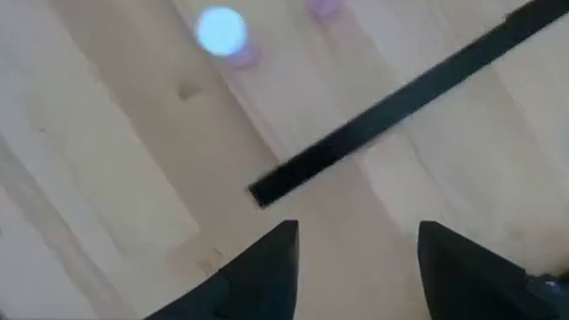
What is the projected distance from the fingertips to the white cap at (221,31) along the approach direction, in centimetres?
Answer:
13.7cm.
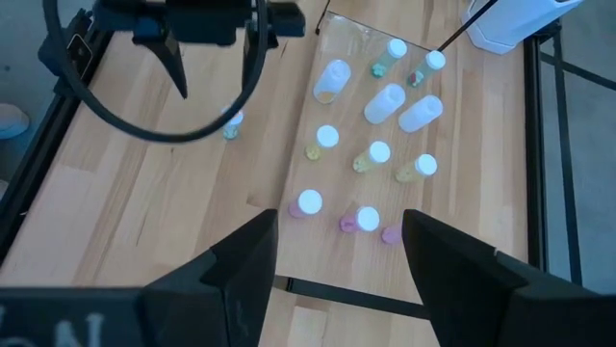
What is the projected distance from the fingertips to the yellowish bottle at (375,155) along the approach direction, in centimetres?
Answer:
26.0cm.
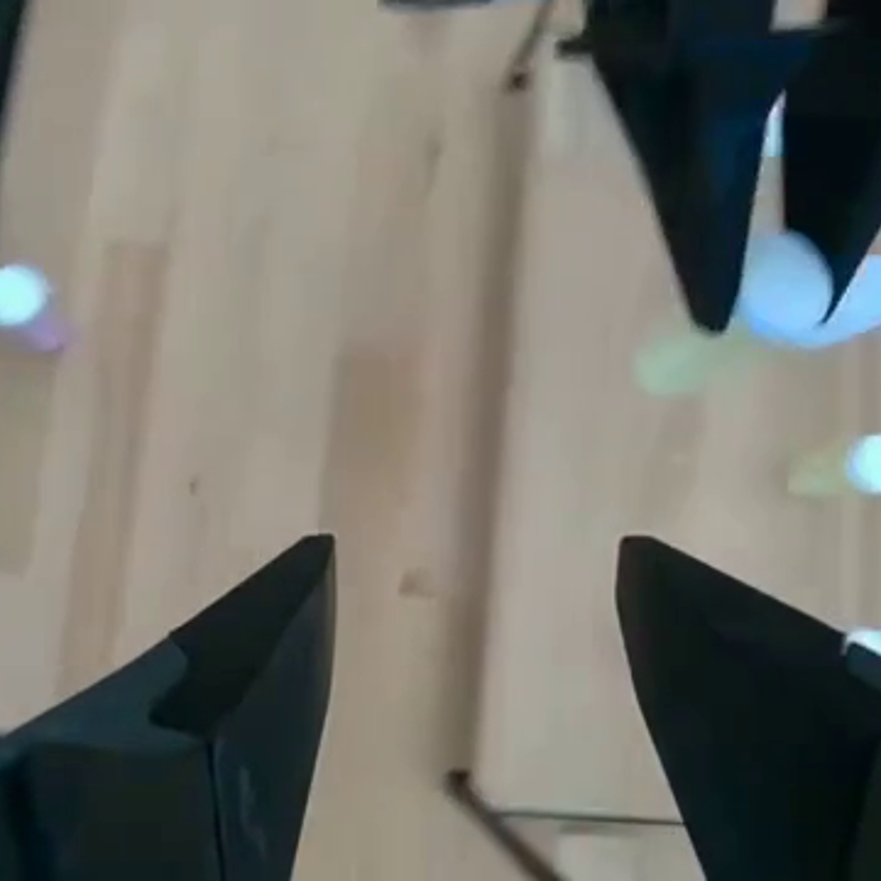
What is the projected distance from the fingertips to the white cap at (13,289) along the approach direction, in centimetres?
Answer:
25.6cm.
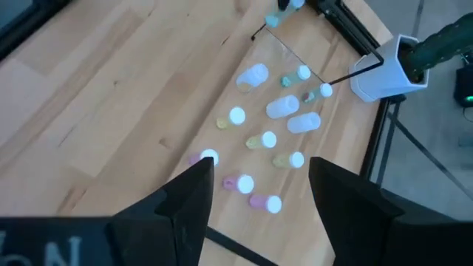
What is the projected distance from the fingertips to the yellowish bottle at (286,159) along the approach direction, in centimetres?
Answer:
27.9cm.
